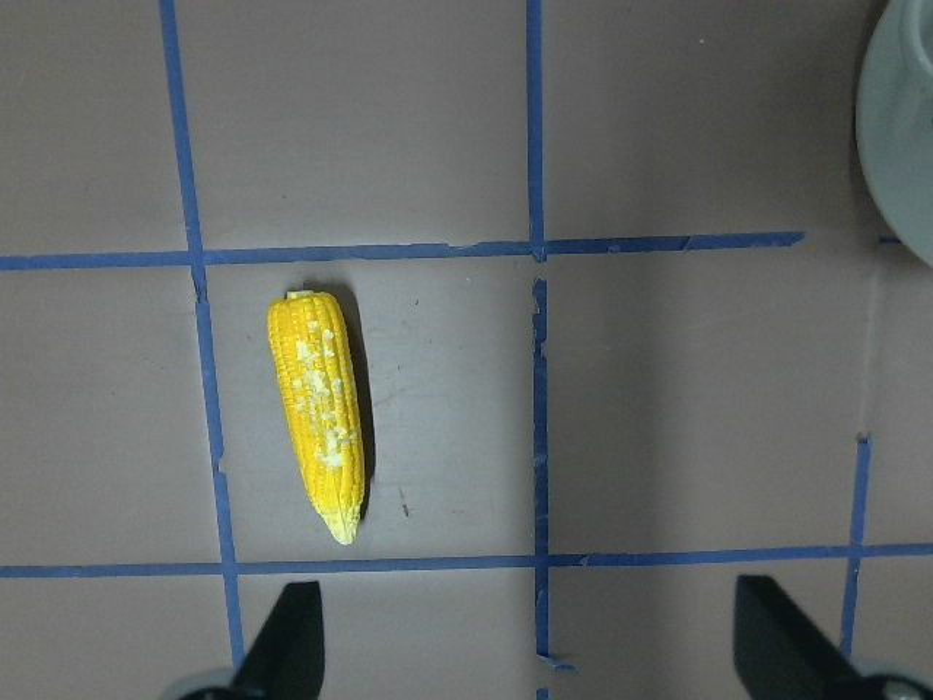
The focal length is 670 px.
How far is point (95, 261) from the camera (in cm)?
47.3
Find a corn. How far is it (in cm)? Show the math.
Location: (309, 343)
Edge pixels: (298, 291), (349, 543)
Size in pixels = sqrt((349 - 298)^2 + (543 - 291)^2) = 257 px
Physical size ≈ 18.7 cm
Depth = focal length * physical size / size in pixels = 670 * 18.7 / 257 = 48.8 cm
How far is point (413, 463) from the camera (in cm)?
50.5
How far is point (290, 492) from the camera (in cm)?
51.0
